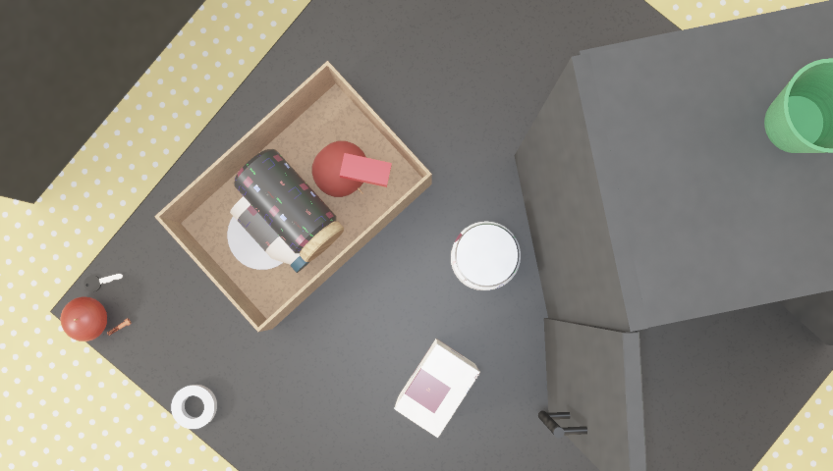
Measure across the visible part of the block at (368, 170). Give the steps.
True size ≈ 6.1 cm
Opposite edges: (342, 165), (388, 175)
Apparent size = sqrt((388 - 342)^2 + (175 - 165)^2) = 47 px
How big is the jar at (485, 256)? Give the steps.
True size ≈ 8.8 cm
Opposite edges: (451, 256), (520, 256)
Apparent size = 520 - 451 = 69 px
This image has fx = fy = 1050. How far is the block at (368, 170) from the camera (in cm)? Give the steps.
Depth = focal length * true size / apparent size = 1050 * 6.1 / 47 = 136.3 cm
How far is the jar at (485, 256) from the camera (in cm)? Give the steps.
Depth = focal length * true size / apparent size = 1050 * 8.8 / 69 = 133.9 cm
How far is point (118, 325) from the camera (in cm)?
145.0
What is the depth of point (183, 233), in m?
1.41
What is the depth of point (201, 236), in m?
1.46
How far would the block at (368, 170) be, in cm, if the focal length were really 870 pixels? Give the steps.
Depth = focal length * true size / apparent size = 870 * 6.1 / 47 = 112.9 cm
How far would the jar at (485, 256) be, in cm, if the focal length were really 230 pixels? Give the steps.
Depth = focal length * true size / apparent size = 230 * 8.8 / 69 = 29.3 cm
